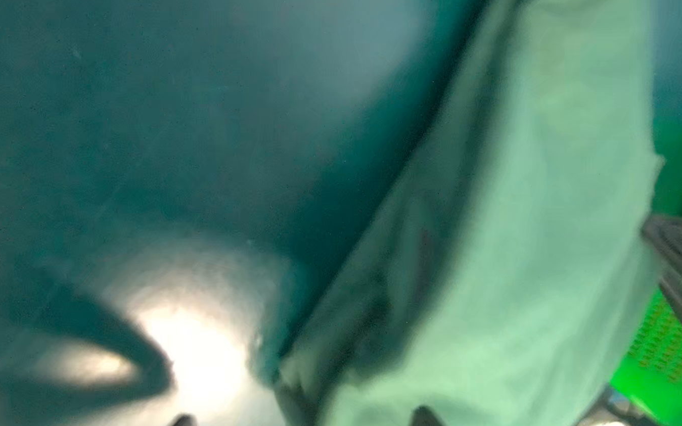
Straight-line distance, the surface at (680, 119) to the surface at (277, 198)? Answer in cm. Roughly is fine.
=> 37 centimetres
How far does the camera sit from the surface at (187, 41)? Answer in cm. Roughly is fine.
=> 7 centimetres
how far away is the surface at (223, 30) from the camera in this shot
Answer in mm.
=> 77 millimetres
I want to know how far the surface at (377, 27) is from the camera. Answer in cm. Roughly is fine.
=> 10 centimetres
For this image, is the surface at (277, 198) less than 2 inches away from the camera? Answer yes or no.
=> no
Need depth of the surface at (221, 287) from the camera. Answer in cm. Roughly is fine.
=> 10 centimetres
